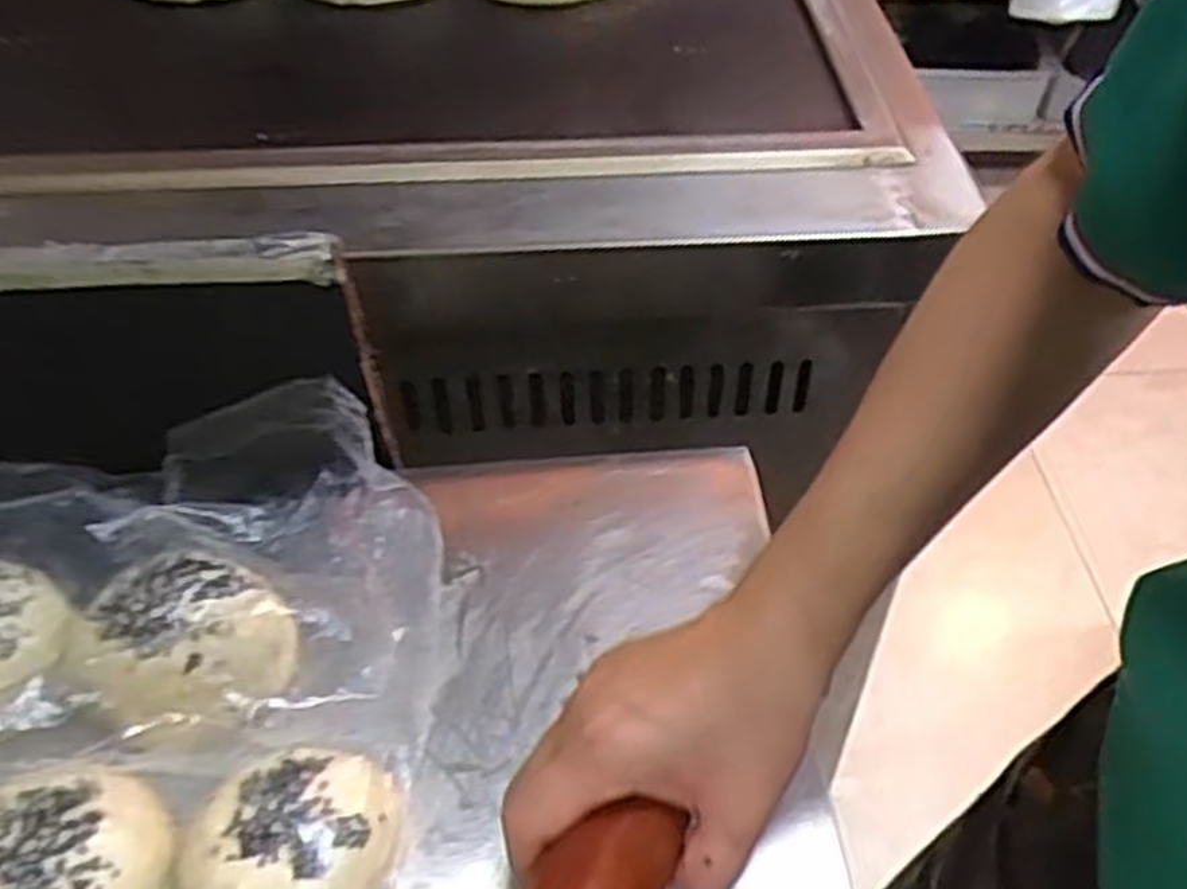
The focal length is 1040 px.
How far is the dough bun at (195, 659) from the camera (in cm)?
46.7
